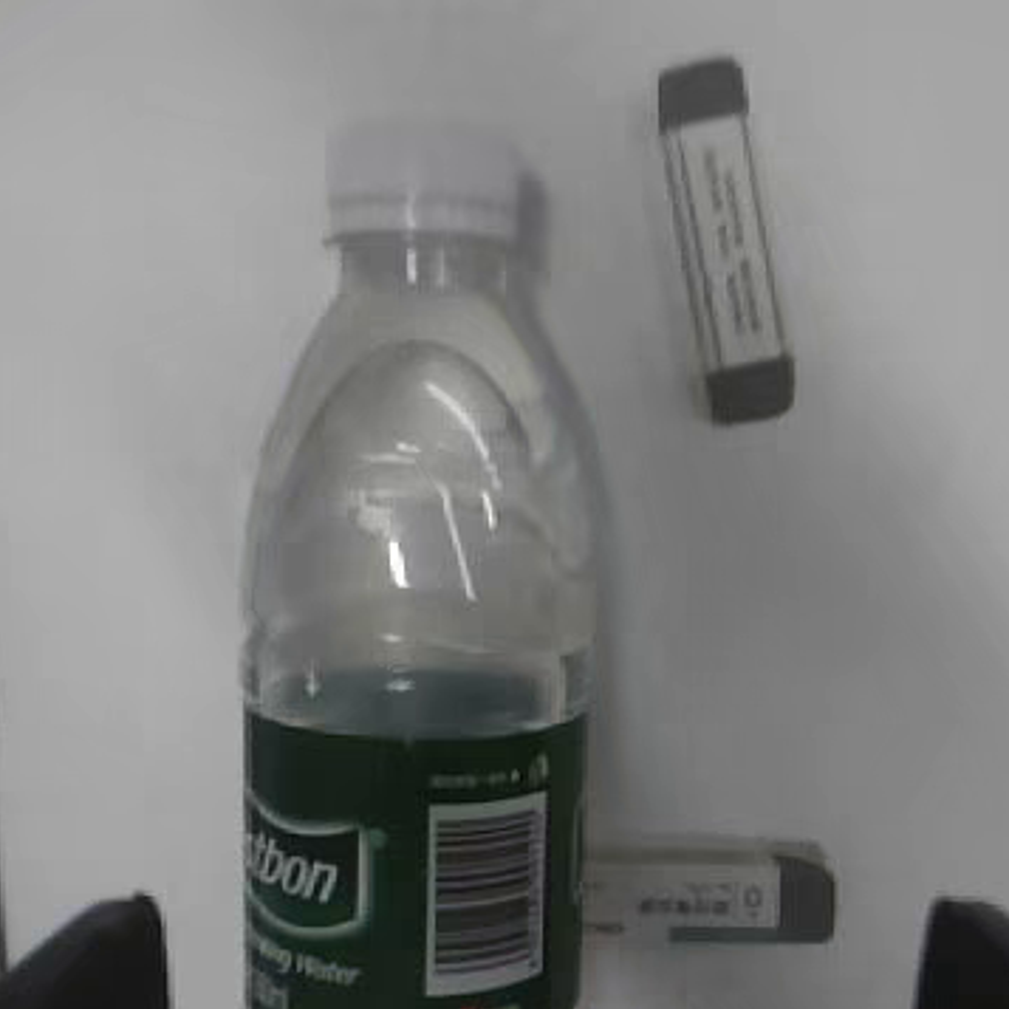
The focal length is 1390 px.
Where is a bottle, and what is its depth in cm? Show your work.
Position in the image: (422, 521)
Edge pixels: (244, 662), (589, 662)
Span in pixels = 589 - 244 = 345 px
True span ~ 5.8 cm
Depth = focal length * true span / span in pixels = 1390 * 5.8 / 345 = 23.4 cm
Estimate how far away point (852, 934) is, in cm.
28.1
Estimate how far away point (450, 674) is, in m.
0.216
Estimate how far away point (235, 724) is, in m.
0.270
